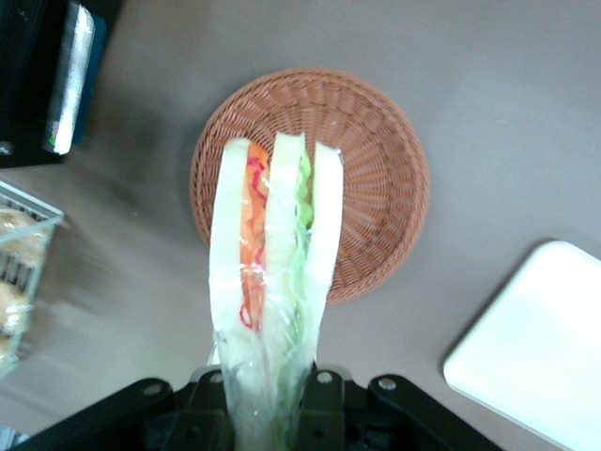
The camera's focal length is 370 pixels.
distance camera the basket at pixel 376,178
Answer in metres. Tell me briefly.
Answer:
The distance between the lens and the basket at pixel 376,178 is 0.475 metres.
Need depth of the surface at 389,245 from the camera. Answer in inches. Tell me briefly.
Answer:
The surface at 389,245 is at a depth of 18.6 inches.
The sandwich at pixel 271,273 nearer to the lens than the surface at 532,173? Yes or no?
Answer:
yes
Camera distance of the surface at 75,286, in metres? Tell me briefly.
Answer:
The depth of the surface at 75,286 is 0.577 metres.
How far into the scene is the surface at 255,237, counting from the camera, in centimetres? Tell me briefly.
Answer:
Measured from the camera, the surface at 255,237 is 12.6 centimetres away.
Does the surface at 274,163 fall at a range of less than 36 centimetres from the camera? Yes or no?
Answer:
yes
